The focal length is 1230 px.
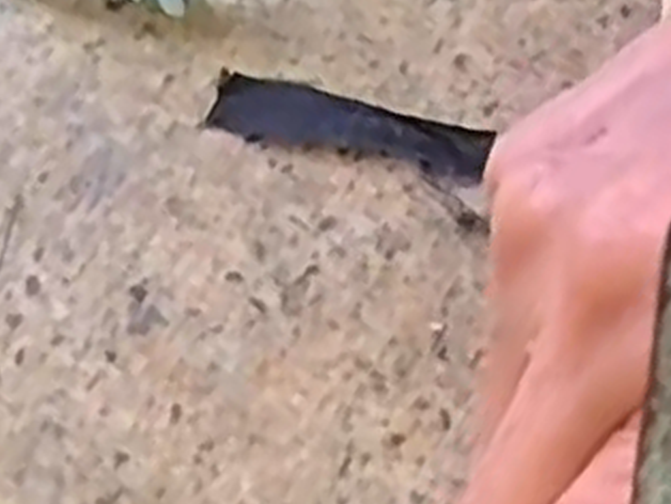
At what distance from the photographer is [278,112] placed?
274 millimetres

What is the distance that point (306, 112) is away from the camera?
0.898ft

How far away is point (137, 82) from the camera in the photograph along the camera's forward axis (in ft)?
0.915

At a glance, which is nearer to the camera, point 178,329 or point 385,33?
point 178,329

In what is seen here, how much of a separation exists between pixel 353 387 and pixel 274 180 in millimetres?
50

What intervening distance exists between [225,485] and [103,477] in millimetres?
23

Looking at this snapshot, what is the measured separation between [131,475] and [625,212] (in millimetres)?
134

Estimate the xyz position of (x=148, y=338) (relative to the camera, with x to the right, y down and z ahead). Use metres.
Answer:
(-0.038, 0.018, 0.251)

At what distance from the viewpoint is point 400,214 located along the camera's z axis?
0.264 m

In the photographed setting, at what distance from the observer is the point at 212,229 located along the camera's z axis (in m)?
0.262

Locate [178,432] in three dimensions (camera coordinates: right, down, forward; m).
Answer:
(-0.031, 0.035, 0.242)

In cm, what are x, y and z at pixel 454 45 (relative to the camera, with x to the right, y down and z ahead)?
(2.8, -4.8, 28.5)

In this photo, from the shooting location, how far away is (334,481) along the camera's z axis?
0.238 metres

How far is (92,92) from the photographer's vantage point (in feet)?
0.910

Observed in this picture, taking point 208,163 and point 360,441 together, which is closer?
point 360,441

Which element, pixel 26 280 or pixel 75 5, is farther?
pixel 75 5

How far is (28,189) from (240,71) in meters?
0.054

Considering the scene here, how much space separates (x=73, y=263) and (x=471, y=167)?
0.287 feet

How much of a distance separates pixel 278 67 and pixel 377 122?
0.091 ft

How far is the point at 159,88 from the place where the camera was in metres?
0.278

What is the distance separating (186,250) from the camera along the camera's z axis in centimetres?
26.0
